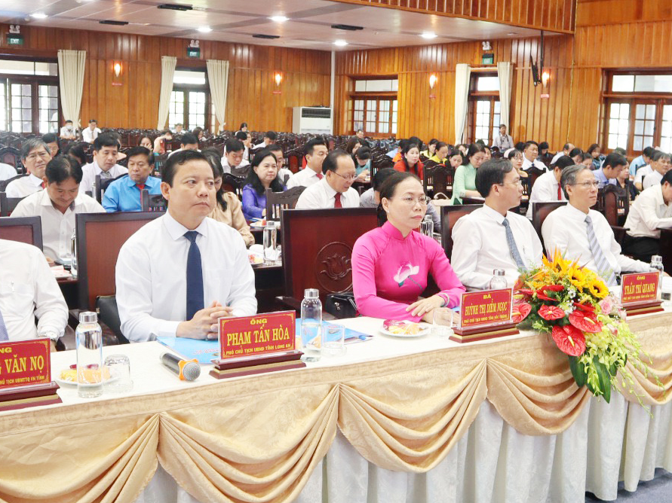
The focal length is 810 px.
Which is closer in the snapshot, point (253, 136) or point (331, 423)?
point (331, 423)

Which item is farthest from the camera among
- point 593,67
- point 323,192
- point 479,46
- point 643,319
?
point 479,46

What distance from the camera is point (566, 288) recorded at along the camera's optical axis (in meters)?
2.68

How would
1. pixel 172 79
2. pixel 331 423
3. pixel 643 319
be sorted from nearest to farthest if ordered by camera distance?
pixel 331 423 → pixel 643 319 → pixel 172 79

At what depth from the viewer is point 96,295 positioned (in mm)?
3481

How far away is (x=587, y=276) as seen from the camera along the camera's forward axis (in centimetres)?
268

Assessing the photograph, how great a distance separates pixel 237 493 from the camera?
6.92 ft

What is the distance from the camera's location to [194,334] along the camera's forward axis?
98.3 inches

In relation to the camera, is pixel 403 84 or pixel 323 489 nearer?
pixel 323 489

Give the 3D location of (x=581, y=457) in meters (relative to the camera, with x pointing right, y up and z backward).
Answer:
(0.90, -0.76, -2.90)

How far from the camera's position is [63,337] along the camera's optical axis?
9.70ft

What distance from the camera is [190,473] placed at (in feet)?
6.75

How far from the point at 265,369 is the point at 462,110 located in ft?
47.3

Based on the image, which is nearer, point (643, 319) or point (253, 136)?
point (643, 319)

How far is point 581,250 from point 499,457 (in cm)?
175

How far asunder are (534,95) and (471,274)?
11353mm

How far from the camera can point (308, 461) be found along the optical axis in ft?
7.34

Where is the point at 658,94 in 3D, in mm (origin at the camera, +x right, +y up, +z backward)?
(4974, 2433, -12211)

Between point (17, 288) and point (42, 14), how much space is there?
44.3 ft

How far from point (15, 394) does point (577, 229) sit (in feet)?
9.99

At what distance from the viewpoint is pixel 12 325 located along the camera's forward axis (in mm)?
2810

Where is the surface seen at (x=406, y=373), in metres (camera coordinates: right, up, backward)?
(0.21, -0.37, -2.42)

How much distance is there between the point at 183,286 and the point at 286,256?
103cm
